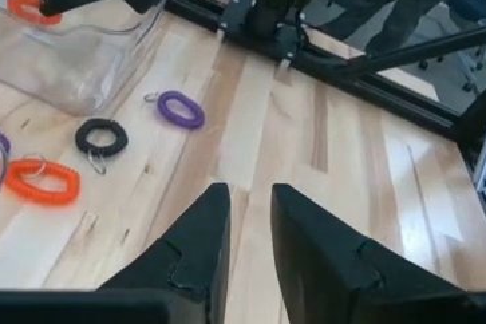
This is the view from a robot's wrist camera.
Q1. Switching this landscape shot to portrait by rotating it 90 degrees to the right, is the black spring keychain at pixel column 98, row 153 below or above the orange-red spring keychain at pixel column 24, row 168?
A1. below

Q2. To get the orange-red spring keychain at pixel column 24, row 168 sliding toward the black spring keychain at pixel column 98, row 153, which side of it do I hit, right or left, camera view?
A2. left

